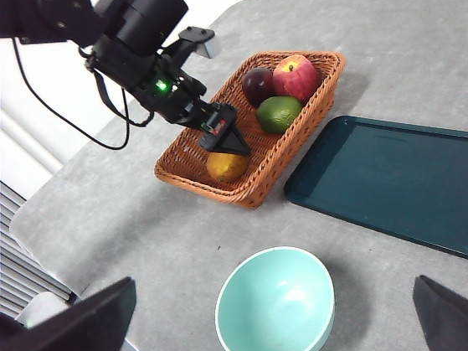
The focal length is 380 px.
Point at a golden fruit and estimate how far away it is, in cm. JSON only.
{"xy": [227, 165], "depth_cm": 53.2}
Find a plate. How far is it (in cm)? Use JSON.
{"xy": [410, 186], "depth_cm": 44.4}
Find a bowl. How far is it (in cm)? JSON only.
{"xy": [275, 308], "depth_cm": 40.3}
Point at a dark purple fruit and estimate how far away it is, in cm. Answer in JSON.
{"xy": [258, 84], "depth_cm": 58.9}
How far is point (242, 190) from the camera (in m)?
0.458
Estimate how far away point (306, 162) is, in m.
0.530
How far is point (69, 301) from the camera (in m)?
0.550
